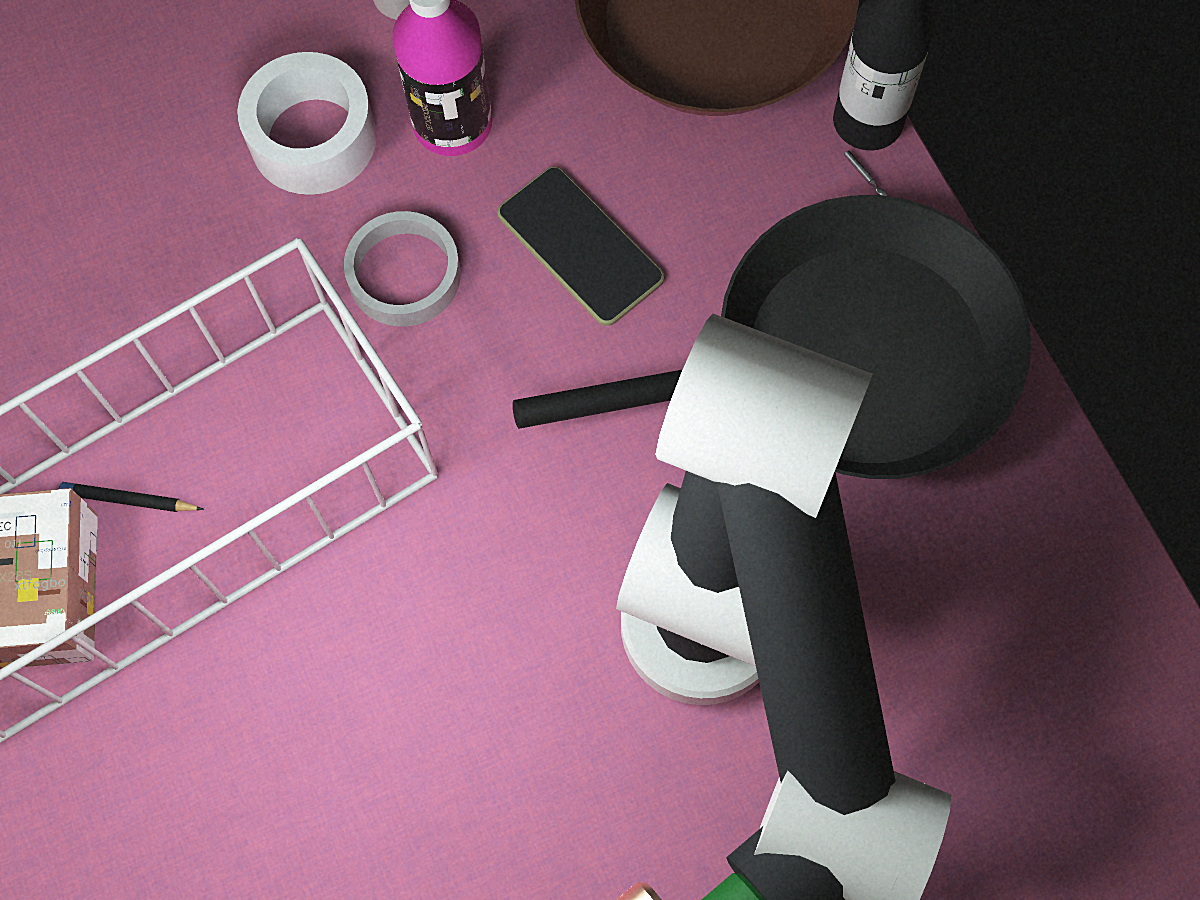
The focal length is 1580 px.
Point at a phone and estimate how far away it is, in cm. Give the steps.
Position in the image: (581, 246)
Opposite edges: (524, 186), (637, 303)
Span in the image = √((637 - 524)² + (303 - 186)²) = 163 px
Actual span ≈ 14.1 cm
Depth = focal length × actual span / span in the image = 1580 × 14.1 / 163 = 136.7 cm
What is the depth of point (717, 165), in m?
1.325
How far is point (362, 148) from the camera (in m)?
1.304
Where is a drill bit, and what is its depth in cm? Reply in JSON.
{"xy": [863, 172], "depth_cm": 131.5}
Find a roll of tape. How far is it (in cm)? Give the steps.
Position in the image: (396, 227)
Opposite edges: (384, 214), (420, 322)
Span in the image = √((420 - 384)² + (322 - 214)²) = 114 px
Actual span ≈ 9.7 cm
Depth = focal length × actual span / span in the image = 1580 × 9.7 / 114 = 134.4 cm
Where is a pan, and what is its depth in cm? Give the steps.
Position in the image: (877, 318)
Opposite edges: (802, 208), (978, 447)
Span in the image = √((978 - 802)² + (447 - 208)²) = 297 px
Actual span ≈ 23.7 cm
Depth = focal length × actual span / span in the image = 1580 × 23.7 / 297 = 126.1 cm
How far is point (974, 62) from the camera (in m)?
2.255
